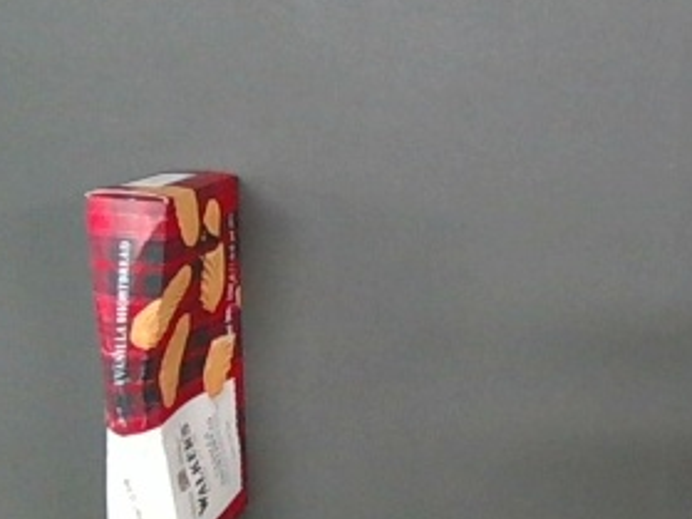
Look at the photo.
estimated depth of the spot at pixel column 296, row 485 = 588 millimeters
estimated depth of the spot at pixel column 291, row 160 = 552 millimeters
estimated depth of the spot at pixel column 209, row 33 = 548 millimeters
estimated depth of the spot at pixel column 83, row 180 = 583 millimeters
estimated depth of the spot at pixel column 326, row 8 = 535 millimeters
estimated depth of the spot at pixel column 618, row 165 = 522 millimeters
